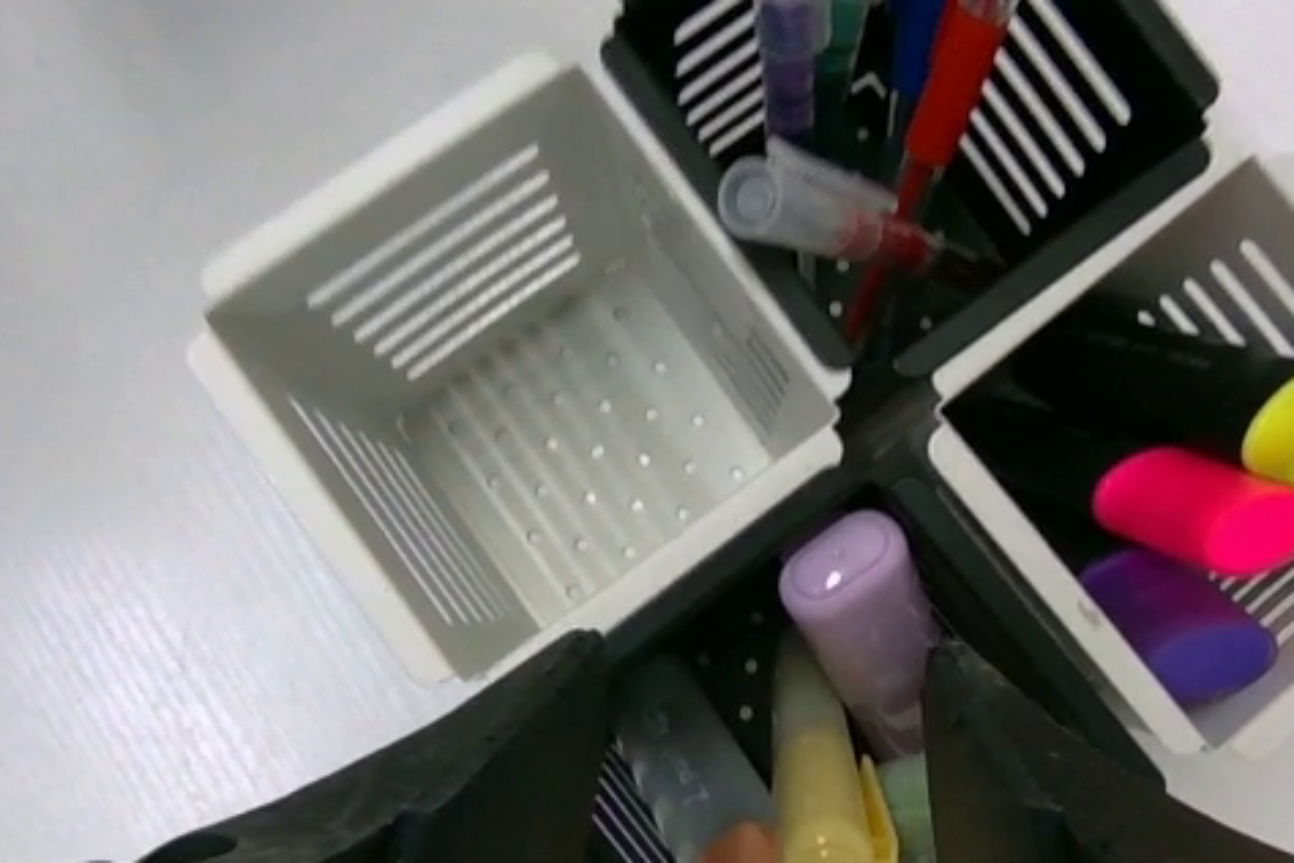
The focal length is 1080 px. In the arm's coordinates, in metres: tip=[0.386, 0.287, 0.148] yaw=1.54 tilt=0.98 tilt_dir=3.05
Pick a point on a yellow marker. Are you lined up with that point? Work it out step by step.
Yellow marker: at (817, 787)
Spot straight below the gripper: (742, 651)
Offset right in the picture ≈ 0.011 m
Offset up in the picture ≈ -0.022 m
Picture right, in the arm's axes = (cos(yaw), sin(yaw)) = (cos(1.54), sin(1.54)) = (0.031, 1.000)
Picture up, in the arm's axes = (-sin(yaw), cos(yaw)) = (-1.000, 0.031)
Move = offset right × picture right + offset up × picture up = 0.011 × (0.031, 1.000) + (-0.022) × (-1.000, 0.031) = (0.022, 0.010) m
Goal = tip + move = (0.386, 0.287) + (0.022, 0.010) = (0.408, 0.297) m
Length of the move = √(0.022² + 0.010²) = 0.024 m
Lined up (within 0.02 m)? 0.024 ≥ 0.02, so no
